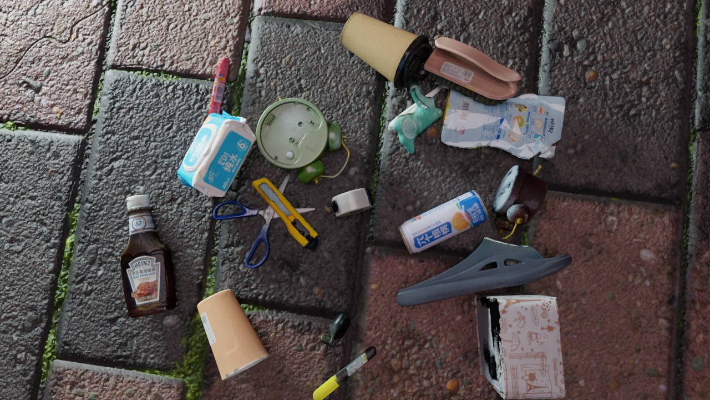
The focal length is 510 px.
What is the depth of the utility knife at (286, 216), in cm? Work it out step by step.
Opposite edges: (258, 179), (315, 249)
Physical size across the view ≈ 14.7 cm
Apparent size = √((315 - 258)² + (249 - 179)²) = 90 px
Depth = focal length · physical size / apparent size = 510 · 14.7 / 90 = 83.3 cm
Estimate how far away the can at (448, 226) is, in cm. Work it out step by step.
Opposite edges: (403, 240), (484, 203)
Physical size across the view ≈ 14.1 cm
Apparent size = √((484 - 403)² + (240 - 203)²) = 89 px
Depth = focal length · physical size / apparent size = 510 · 14.1 / 89 = 80.8 cm
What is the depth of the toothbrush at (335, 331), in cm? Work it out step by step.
Opposite edges: (347, 315), (326, 344)
Physical size across the view ≈ 5.1 cm
Apparent size = √((347 - 326)² + (344 - 315)²) = 36 px
Depth = focal length · physical size / apparent size = 510 · 5.1 / 36 = 72.2 cm
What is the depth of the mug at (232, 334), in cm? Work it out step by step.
Opposite edges: (209, 296), (246, 370)
Physical size across the view ≈ 12.9 cm
Apparent size = √((246 - 209)² + (370 - 296)²) = 83 px
Depth = focal length · physical size / apparent size = 510 · 12.9 / 83 = 79.3 cm
